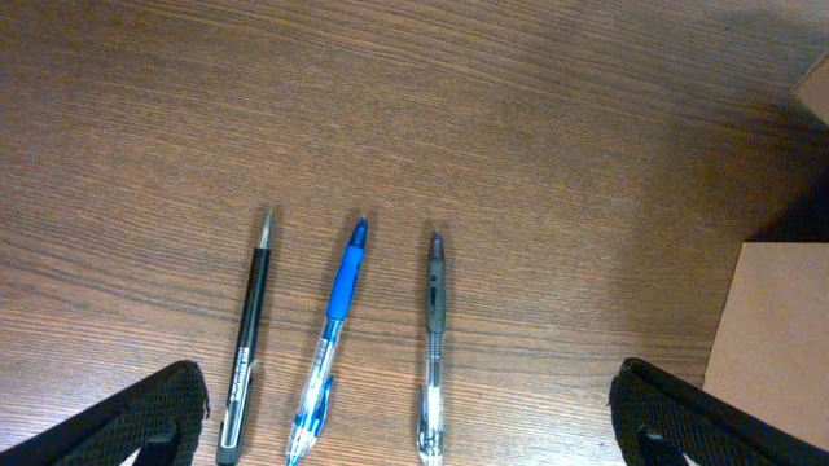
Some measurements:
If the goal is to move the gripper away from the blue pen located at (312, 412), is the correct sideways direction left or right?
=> Right.
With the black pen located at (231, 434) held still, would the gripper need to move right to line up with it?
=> No.
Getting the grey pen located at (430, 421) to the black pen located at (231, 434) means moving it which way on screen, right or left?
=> Left.
